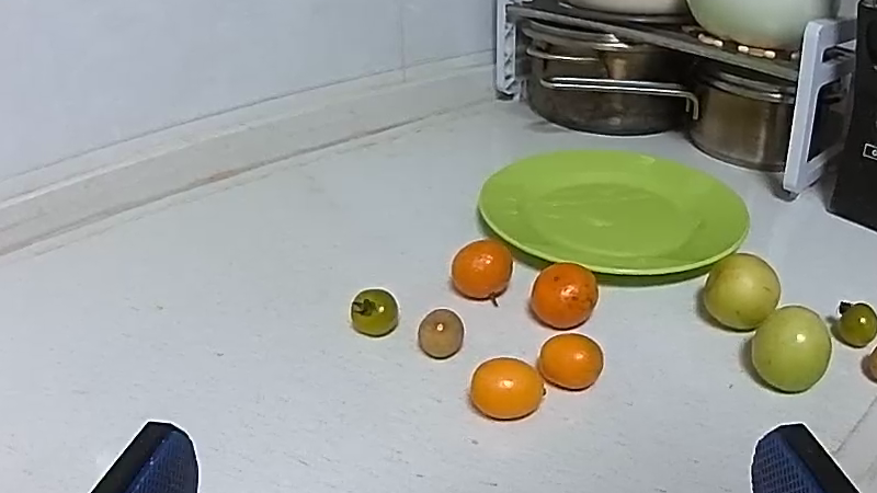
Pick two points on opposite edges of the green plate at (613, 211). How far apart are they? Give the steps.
True size ≈ 21.7 cm
Edge pixels: (480, 196), (748, 229)
Size in pixels = sqrt((748 - 480)^2 + (229 - 196)^2) = 270 px
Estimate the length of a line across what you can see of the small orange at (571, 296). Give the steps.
True size ≈ 4.2 cm
Edge pixels: (530, 296), (598, 296)
Size in pixels = 598 - 530 = 68 px
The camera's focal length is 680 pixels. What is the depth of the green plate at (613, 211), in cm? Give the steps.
Depth = focal length * true size / size in pixels = 680 * 21.7 / 270 = 54.7 cm
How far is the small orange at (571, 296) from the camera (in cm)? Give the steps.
Depth = focal length * true size / size in pixels = 680 * 4.2 / 68 = 42.0 cm
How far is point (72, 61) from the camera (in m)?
0.514
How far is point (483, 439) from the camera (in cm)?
33.8
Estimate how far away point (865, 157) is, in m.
0.520
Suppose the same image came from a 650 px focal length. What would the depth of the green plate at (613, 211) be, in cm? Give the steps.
Depth = focal length * true size / size in pixels = 650 * 21.7 / 270 = 52.2 cm
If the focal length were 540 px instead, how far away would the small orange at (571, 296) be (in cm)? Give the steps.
Depth = focal length * true size / size in pixels = 540 * 4.2 / 68 = 33.4 cm
